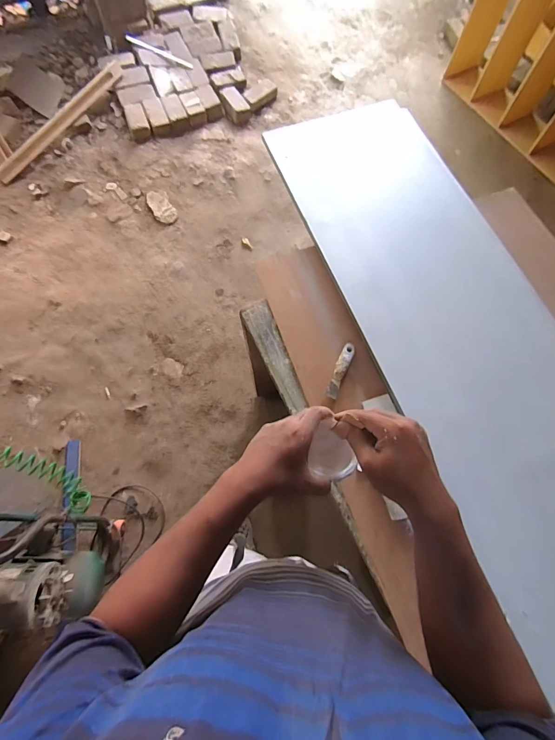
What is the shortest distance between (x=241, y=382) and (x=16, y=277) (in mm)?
1243

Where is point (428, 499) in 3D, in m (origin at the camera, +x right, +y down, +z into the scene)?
(0.163, 0.139, 0.384)

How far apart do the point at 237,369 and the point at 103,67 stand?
191.5 centimetres

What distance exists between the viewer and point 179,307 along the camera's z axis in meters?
1.713

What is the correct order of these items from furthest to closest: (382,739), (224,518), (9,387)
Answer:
(9,387)
(224,518)
(382,739)

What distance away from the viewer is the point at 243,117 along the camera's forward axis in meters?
2.050

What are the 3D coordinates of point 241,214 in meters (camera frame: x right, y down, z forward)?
(-0.192, -0.841, 1.923)

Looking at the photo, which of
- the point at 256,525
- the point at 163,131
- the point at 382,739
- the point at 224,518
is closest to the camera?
the point at 382,739

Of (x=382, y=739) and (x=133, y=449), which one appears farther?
(x=133, y=449)

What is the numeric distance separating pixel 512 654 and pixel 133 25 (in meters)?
3.019

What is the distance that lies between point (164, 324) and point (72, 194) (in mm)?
929

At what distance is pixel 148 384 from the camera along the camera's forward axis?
1621mm

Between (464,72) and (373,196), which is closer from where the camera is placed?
(373,196)

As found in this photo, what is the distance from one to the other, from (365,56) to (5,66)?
80.45 inches

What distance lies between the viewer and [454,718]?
0.276m

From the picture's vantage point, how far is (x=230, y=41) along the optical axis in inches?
82.86

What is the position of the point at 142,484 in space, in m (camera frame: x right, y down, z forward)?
(-0.562, 0.477, 1.491)

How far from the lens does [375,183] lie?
3.499ft

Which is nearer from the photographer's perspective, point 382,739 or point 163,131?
point 382,739

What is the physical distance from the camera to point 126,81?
77.94 inches

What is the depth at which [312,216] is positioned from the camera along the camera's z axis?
1.020 meters

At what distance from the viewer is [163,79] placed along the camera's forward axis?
2.025 metres

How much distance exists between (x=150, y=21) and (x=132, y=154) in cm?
83.0
